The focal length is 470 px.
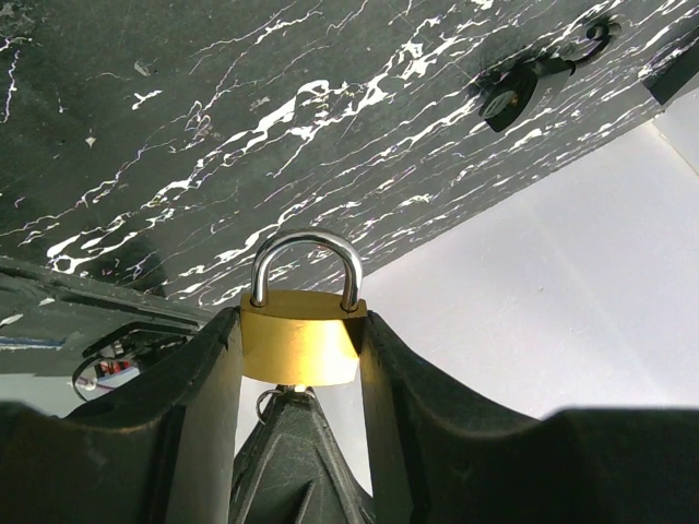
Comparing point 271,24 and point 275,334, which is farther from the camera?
point 271,24

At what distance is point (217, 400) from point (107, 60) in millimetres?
156

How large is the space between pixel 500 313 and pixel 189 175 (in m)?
0.613

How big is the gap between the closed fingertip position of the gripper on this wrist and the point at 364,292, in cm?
66.1

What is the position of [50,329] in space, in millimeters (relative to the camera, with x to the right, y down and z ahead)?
(-254, 57, 378)

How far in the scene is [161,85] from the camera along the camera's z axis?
0.686 ft

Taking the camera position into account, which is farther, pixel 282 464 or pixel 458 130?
pixel 458 130

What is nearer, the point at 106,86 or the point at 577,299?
the point at 106,86

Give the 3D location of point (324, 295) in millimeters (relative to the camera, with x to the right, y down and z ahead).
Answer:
(-8, 11, 151)

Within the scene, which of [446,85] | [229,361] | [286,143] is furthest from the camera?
[446,85]

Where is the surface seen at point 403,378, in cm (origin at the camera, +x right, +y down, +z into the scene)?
(1.0, 2.2, 9.1)

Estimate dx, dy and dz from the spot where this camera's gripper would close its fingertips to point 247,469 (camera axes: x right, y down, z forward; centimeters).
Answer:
(-2.1, 5.6, 1.8)

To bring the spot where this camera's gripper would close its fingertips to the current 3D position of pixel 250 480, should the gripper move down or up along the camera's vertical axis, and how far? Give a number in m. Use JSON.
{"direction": "down", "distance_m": 0.059}

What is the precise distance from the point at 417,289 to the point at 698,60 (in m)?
0.453

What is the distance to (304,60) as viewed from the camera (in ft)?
0.800

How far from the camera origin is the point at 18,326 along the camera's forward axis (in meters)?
0.347

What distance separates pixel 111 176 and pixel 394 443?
0.226 m

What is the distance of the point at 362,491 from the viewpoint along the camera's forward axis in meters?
0.200

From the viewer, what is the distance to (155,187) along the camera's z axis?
27.6cm

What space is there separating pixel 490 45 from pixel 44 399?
583 mm

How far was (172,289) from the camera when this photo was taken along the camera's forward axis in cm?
43.0

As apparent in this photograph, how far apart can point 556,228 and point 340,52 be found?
63.7cm

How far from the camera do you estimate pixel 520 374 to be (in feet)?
2.479

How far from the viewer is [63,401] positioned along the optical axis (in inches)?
22.13

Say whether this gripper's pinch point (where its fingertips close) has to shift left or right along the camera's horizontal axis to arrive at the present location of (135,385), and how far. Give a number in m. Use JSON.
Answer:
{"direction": "left", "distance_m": 0.024}

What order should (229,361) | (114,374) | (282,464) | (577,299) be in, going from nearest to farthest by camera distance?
(229,361) → (282,464) → (114,374) → (577,299)

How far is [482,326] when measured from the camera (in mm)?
775
